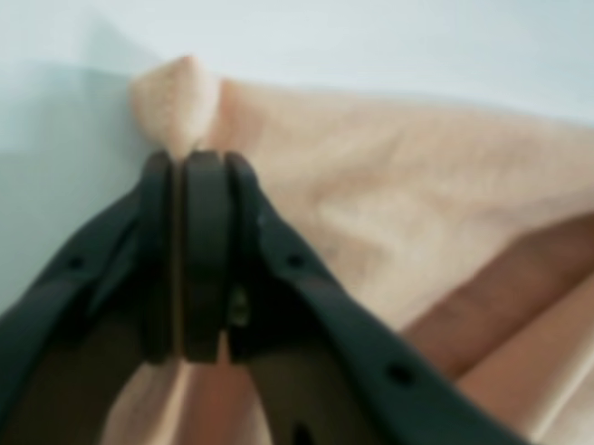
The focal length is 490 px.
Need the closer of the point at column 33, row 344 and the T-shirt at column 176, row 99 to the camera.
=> The point at column 33, row 344 is nearer.
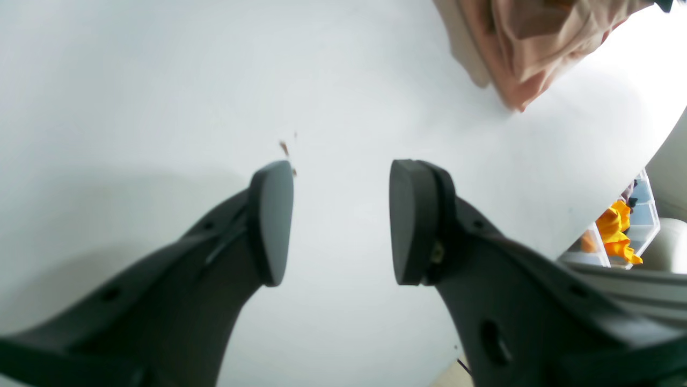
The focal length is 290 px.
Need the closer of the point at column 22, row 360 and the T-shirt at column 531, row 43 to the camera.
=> The point at column 22, row 360 is nearer.
